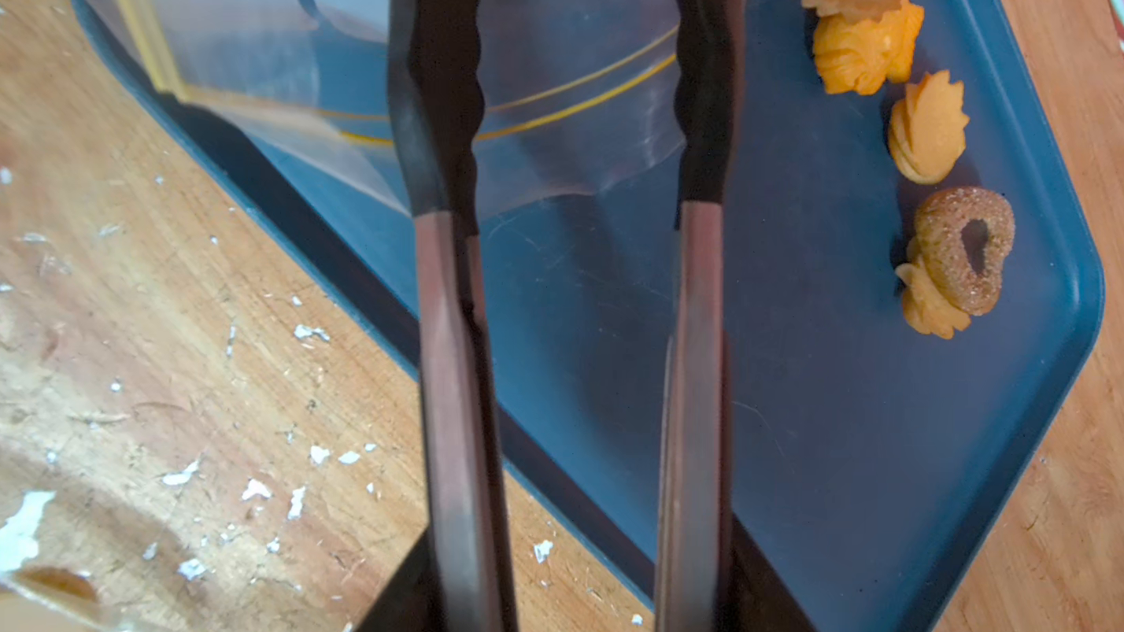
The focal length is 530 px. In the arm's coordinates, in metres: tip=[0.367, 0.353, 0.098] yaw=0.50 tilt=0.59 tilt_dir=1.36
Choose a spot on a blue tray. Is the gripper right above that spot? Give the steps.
Blue tray: at (886, 425)
Going straight down, the gripper lands at: (490, 404)
Error right in the image ≈ 0.181 m
Error up in the image ≈ -0.031 m
Image right, in the arm's axes = (cos(yaw), sin(yaw)) = (cos(0.50), sin(0.50)) = (0.878, 0.479)
Image up, in the arm's axes = (-sin(yaw), cos(yaw)) = (-0.479, 0.878)
Move = error right × image right + error up × image up = 0.181 × (0.878, 0.479) + (-0.031) × (-0.479, 0.878) = (0.174, 0.059) m
Goal = tip + move = (0.367, 0.353) + (0.174, 0.059) = (0.541, 0.412) m
Distance to move = √(0.174² + 0.059²) = 0.184 m
Lined up (within 0.02 m)? 0.184 ≥ 0.02, so no
